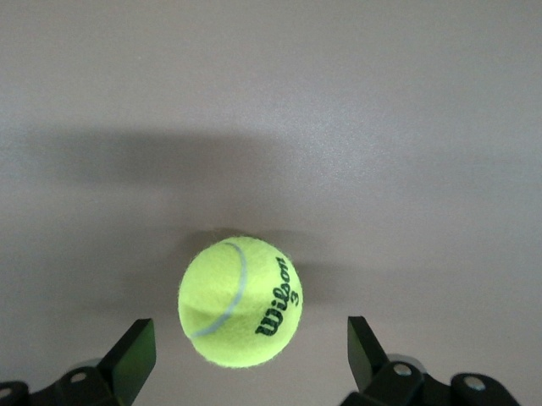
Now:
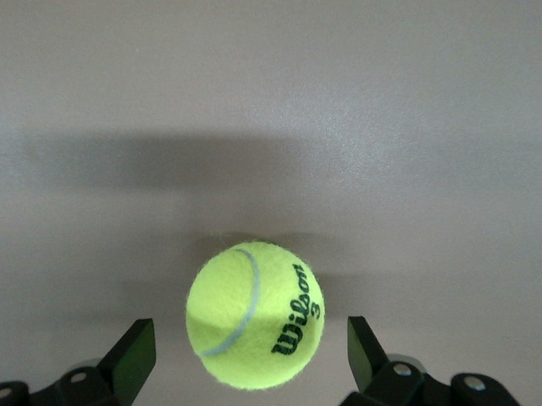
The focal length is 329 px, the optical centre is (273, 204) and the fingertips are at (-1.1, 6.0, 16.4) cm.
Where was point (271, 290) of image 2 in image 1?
[257, 279]
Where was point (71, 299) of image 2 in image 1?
[68, 287]
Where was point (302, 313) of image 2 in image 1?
[283, 299]
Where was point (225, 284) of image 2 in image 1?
[216, 273]
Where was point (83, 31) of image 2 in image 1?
[89, 37]
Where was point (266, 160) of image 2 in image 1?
[254, 162]
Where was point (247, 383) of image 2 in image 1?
[232, 361]
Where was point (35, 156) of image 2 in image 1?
[38, 150]
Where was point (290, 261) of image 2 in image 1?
[274, 255]
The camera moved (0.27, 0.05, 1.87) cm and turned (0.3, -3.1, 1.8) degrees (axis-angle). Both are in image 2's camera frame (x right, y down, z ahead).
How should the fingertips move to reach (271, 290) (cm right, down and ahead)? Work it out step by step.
In image 1: (257, 279)
Lens distortion: small
Corrected for the turn = (257, 279) rotated by (-0.3, 3.1, -1.8) degrees = (277, 281)
Disparity in y = 281 - 290 = -9 px, too small to triangulate
Depth by eye ≈ 14.3 cm
Right of the camera = (x - centre x) × depth / focal length = (271 - 273) × 14.3 / 329 = -0.1 cm
Down from the camera = (y - centre y) × depth / focal length = (290 - 204) × 14.3 / 329 = 3.7 cm
Offset = (right, down, depth) - fingertips = (-0.1, 3.7, 14.3) - (-1.1, 6.0, 16.4) = (1.0, -2.3, -2.1) cm
Between the fingers? no
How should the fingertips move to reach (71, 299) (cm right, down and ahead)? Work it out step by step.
In image 1: (68, 287)
Lens distortion: small
Corrected for the turn = (68, 287) rotated by (-0.3, 3.1, -1.8) degrees = (94, 292)
Disparity in x = 94 - 71 = 23 px
Pixels from centre = 94 - 273 = -179 px
Depth = (focal length × move right - pixels from centre × move ahead) / disparity = (329 × 0.27 - (-179) × 1.87) / 23 = (88.83 - (-334.73)) / 23 = 423.56 / 23 = 18.4 cm
Right of the camera = (x - centre x) × depth / focal length = (71 - 273) × 18.4 / 329 = -11.3 cm
Down from the camera = (y - centre y) × depth / focal length = (299 - 204) × 18.4 / 329 = 5.3 cm
Offset = (right, down, depth) - fingertips = (-11.3, 5.3, 18.4) - (-1.1, 6.0, 16.4) = (-10.2, -0.7, 2.0) cm
Between the fingers? no
